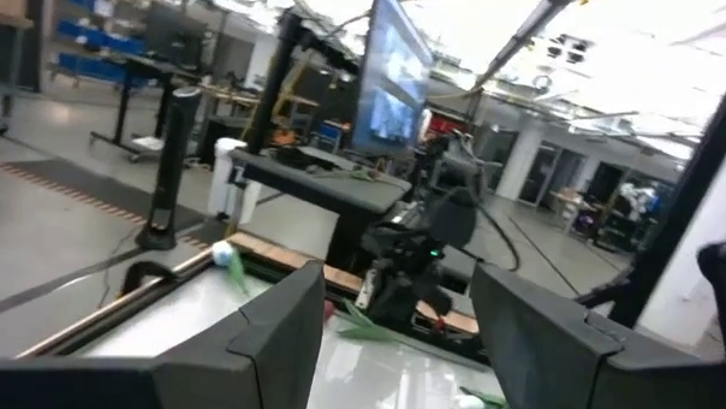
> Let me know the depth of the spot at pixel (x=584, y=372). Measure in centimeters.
Close to 6.0 centimeters.
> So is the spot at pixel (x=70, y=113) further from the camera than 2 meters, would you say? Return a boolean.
True
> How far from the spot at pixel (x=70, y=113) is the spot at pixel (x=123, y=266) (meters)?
Around 3.601 meters, point to point.
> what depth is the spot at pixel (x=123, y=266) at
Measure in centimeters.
Looks like 212.6 centimeters.
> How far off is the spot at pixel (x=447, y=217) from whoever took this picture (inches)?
The depth is 20.3 inches.
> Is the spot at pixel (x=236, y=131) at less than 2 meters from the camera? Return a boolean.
False
